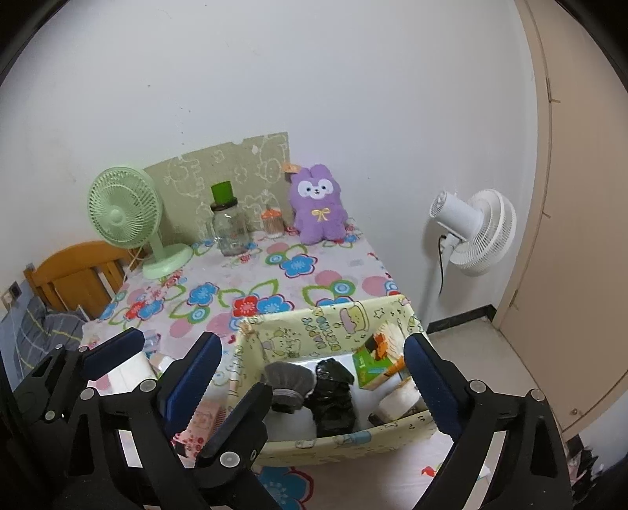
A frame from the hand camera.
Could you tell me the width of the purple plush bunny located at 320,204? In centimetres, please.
I'd say 13 cm.
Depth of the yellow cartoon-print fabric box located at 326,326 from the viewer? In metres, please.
0.28 m, roughly.
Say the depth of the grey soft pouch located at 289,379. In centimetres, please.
Around 25 cm.
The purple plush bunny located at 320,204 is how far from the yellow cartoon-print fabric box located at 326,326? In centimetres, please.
They're about 38 cm apart.
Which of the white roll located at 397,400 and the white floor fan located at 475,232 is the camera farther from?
I'd go with the white floor fan.
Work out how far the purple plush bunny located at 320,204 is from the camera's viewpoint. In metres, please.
Approximately 0.59 m.
